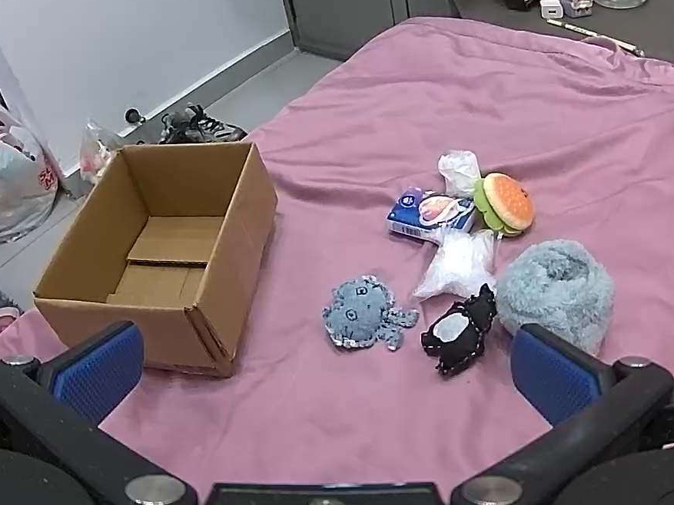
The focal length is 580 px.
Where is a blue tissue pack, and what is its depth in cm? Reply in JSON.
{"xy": [422, 213], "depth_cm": 52.3}
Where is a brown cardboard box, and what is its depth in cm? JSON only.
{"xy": [165, 245], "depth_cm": 58.7}
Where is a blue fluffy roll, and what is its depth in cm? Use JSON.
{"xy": [554, 286], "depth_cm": 37.2}
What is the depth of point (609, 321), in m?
0.361
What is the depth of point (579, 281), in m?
0.369
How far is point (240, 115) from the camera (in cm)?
172.3
